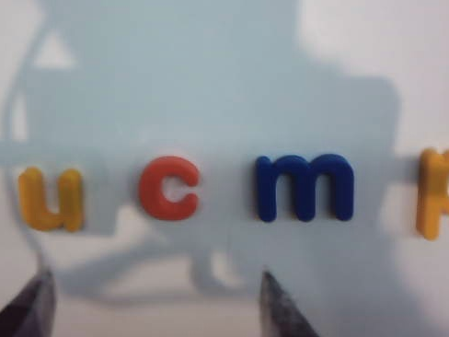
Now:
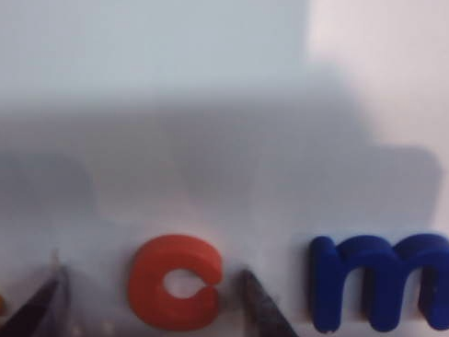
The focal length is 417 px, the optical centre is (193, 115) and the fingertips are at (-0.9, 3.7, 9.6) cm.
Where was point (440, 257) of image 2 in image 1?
[335, 164]
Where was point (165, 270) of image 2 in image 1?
[162, 174]
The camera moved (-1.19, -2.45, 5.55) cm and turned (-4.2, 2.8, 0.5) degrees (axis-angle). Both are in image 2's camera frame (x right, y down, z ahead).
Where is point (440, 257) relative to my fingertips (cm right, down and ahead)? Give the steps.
Match in image 1: (335, 164)
Lens distortion: small
Corrected for the turn = (335, 164) rotated by (4.2, -2.8, -0.5) degrees = (312, 132)
Disparity in x = 312 - 440 = -128 px
Pixels from centre = 312 - 193 = 119 px
Depth = (focal length × move right - pixels from centre × move ahead) / disparity = (417 × (-1.19) - 119 × 5.55) / (-128) = (-496.23 - 660.45) / (-128) = -1156.68 / (-128) = 9.0 cm
Right of the camera = (x - centre x) × depth / focal length = (440 - 193) × 9.0 / 417 = 5.3 cm
Down from the camera = (y - centre y) × depth / focal length = (257 - 115) × 9.0 / 417 = 3.1 cm
Offset = (right, down, depth) - fingertips = (5.3, 3.1, 9.0) - (-0.9, 3.7, 9.6) = (6.2, -0.6, -0.6) cm
Would closing now pinch that exact spot? no
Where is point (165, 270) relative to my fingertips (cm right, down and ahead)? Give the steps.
Match in image 1: (162, 174)
Lens distortion: small
Corrected for the turn = (162, 174) rotated by (4.2, -2.8, -0.5) degrees = (142, 144)
Disparity in y = 144 - 270 = -126 px
Pixels from centre = 144 - 115 = 29 px
Depth = (focal length × move down - pixels from centre × move ahead) / disparity = (417 × (-2.45) - 29 × 5.55) / (-126) = (-1021.65 - 160.95) / (-126) = -1182.6 / (-126) = 9.4 cm
Right of the camera = (x - centre x) × depth / focal length = (165 - 193) × 9.4 / 417 = -0.6 cm
Down from the camera = (y - centre y) × depth / focal length = (270 - 115) × 9.4 / 417 = 3.5 cm
Offset = (right, down, depth) - fingertips = (-0.6, 3.5, 9.4) - (-0.9, 3.7, 9.6) = (0.3, -0.2, -0.2) cm
Would closing now pinch that exact spot? yes
